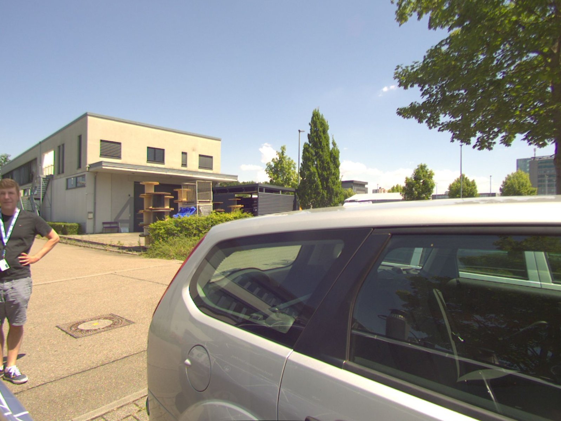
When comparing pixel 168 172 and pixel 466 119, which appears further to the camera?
pixel 168 172

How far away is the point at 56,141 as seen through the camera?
1295 inches

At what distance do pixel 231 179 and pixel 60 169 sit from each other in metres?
15.7

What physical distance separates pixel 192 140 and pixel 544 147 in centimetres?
2802

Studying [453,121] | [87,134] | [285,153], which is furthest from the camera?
[285,153]

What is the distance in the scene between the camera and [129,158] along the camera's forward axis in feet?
94.0

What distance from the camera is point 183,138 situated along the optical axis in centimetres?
3224

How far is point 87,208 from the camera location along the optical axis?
26382 mm

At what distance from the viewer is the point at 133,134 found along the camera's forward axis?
28913 millimetres

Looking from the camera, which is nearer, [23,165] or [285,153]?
[285,153]

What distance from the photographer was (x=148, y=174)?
2747 cm

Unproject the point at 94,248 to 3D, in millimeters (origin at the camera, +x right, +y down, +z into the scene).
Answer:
(-9046, 1796, 16749)

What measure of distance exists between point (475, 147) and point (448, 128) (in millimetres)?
926

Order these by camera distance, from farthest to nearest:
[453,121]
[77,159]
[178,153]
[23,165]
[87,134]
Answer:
[23,165] → [178,153] → [77,159] → [87,134] → [453,121]

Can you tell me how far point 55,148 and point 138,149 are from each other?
33.9 ft

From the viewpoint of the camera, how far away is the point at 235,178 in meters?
32.8

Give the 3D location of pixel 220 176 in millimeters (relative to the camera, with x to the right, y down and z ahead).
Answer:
(-5462, -3011, 31607)

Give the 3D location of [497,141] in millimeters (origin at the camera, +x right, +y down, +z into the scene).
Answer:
(6509, -2008, 10717)

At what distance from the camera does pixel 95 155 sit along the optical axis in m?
26.8

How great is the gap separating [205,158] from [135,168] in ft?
29.6

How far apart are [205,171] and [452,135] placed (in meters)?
26.9

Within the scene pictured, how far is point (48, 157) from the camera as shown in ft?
123

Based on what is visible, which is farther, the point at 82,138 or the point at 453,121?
the point at 82,138
